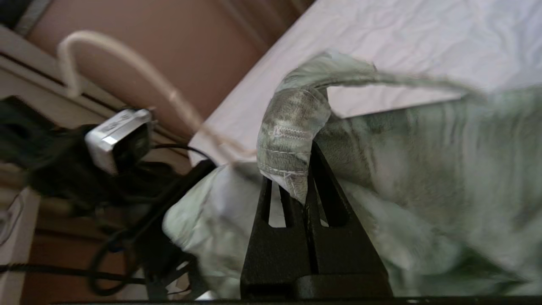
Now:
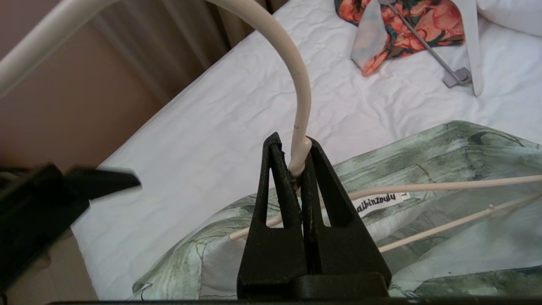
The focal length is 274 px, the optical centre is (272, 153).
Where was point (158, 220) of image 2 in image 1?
[251, 160]
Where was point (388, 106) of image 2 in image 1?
[518, 24]
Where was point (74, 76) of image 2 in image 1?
[195, 43]
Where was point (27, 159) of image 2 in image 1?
[169, 116]
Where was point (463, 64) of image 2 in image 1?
out of view
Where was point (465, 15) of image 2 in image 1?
out of view
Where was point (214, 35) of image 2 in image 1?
out of view
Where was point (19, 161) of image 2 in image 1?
[164, 117]
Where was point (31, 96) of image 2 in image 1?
[167, 64]
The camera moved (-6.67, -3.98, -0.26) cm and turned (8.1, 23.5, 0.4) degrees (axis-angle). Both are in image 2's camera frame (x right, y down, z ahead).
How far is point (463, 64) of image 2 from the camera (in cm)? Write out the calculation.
In image 1: out of view, so can't triangulate
Depth by eye ≈ 61.8 cm
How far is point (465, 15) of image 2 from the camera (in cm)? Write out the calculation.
In image 1: out of view, so can't triangulate
Depth by eye ≈ 61.0 cm
